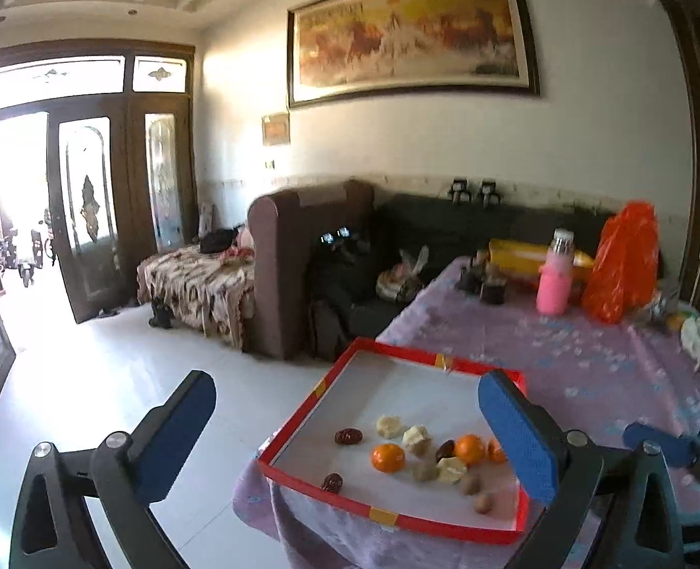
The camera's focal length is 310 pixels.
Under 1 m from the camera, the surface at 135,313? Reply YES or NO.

NO

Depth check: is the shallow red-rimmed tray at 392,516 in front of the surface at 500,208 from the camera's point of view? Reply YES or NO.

YES

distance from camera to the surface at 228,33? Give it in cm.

231.0 cm

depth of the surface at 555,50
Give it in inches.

48.4 in

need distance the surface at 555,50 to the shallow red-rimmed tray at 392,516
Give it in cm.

233.9 cm

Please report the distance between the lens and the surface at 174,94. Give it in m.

2.487 m

